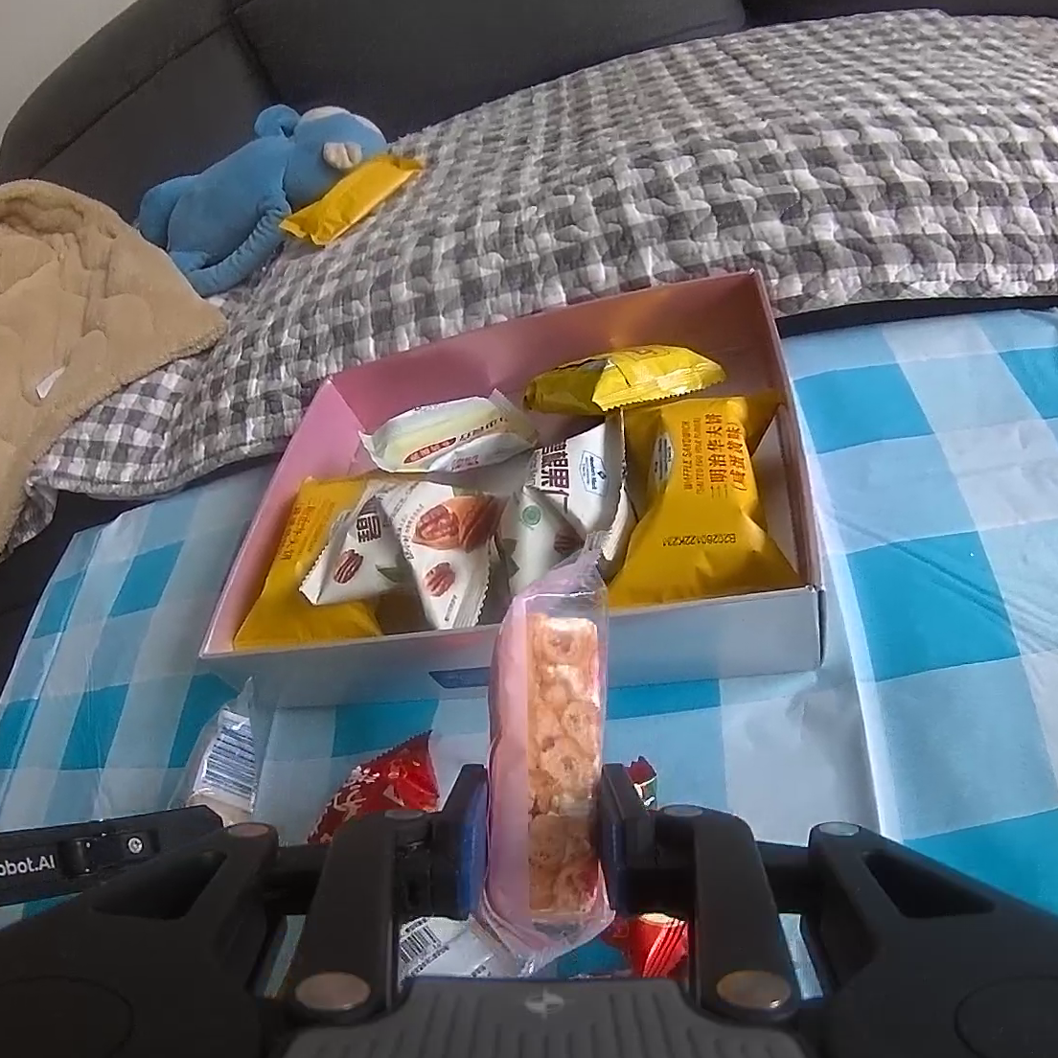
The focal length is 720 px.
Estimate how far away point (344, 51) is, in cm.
62.8
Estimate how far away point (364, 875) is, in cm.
7.7
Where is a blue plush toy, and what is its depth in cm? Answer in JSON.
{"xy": [269, 176], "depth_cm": 58.3}
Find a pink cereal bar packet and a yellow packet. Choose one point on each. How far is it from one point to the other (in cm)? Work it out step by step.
Pink cereal bar packet: pixel (552, 732), depth ≈ 13.5 cm
Yellow packet: pixel (350, 195), depth ≈ 53.5 cm
Offset in the image plane ≈ 43.1 cm
Depth offset = 53.5 - 13.5 = 40.0 cm
Distance = √(offset in the image plane² + depth offset²) = √(43.1² + 40.0²) = 58.8 cm
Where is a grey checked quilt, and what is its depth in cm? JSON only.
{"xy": [739, 158], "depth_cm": 33.6}
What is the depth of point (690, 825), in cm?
9.3
